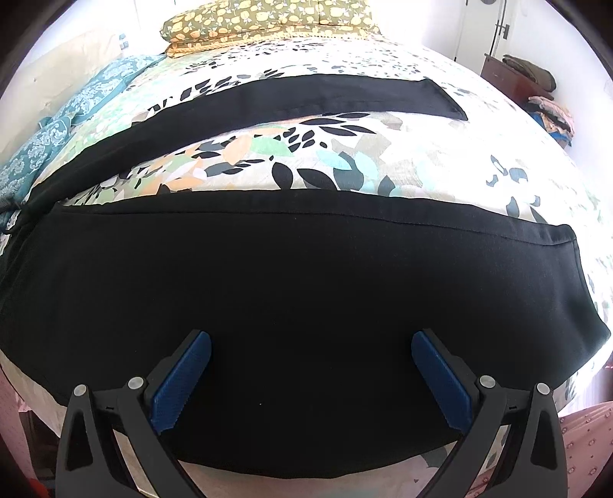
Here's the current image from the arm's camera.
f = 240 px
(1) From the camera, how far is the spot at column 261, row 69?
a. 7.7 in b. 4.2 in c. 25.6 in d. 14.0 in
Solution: d
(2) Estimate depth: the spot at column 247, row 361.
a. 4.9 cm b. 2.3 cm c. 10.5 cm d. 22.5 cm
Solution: c
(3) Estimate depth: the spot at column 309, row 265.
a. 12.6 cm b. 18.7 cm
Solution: a
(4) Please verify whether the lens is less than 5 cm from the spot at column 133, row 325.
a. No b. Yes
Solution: a
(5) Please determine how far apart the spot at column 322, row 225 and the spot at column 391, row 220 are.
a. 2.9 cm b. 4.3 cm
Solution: b
